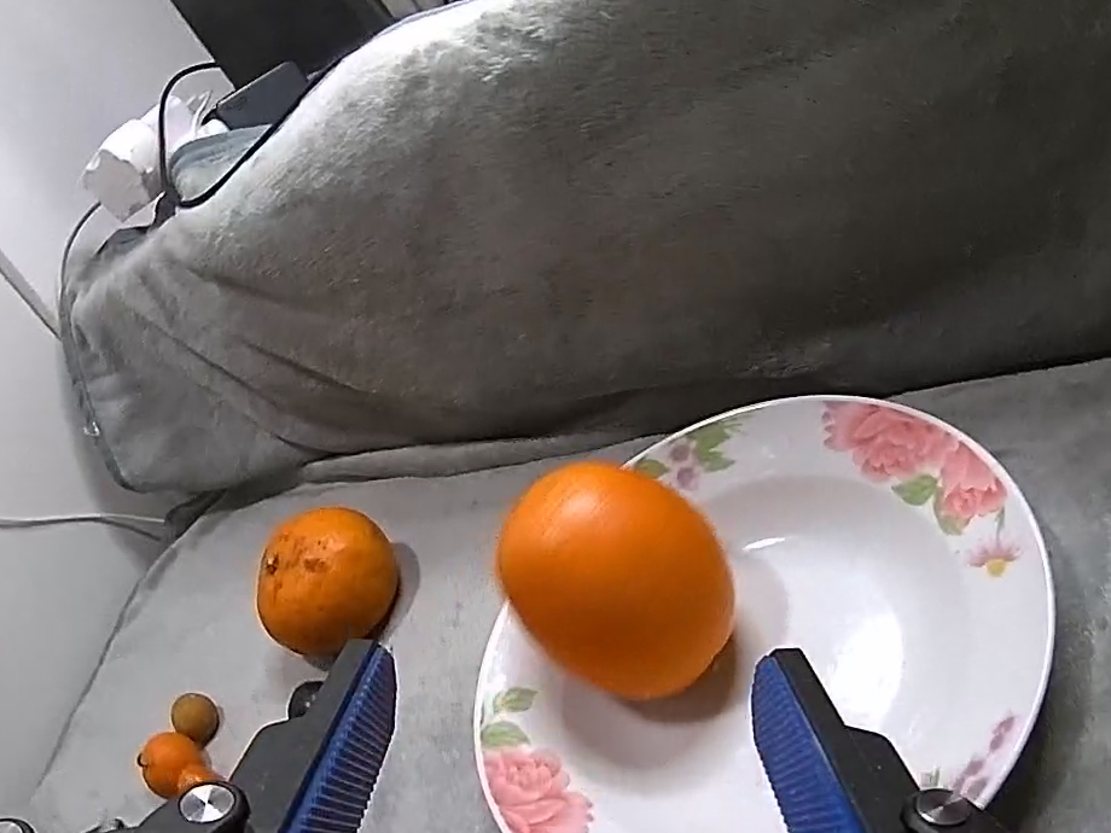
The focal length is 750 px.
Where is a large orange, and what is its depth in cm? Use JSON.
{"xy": [617, 578], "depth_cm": 19.7}
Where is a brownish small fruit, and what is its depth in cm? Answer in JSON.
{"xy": [197, 717], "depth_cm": 34.4}
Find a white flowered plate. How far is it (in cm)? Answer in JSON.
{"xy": [901, 578], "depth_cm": 20.8}
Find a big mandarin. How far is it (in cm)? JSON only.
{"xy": [327, 578], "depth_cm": 31.3}
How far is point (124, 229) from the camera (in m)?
0.482
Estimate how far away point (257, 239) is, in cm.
31.2
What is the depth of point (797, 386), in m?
0.286
